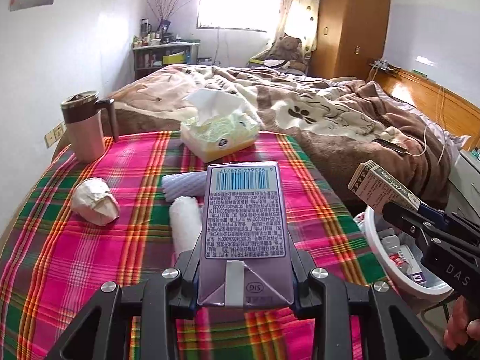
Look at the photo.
Prompt: Could you tell me the width of the purple drink carton? Reply in plain English.
Response: Roughly 3.9 centimetres.

Prompt: In the actual world, the purple drink carton at (242, 213) is how far from the plaid-clothed table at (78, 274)? Reply in plain English.
Response: About 23.6 centimetres.

Prompt: Between the purple drink carton and the crumpled paper ball, which is at greater depth? Reply in plain English.
Response: The crumpled paper ball is further.

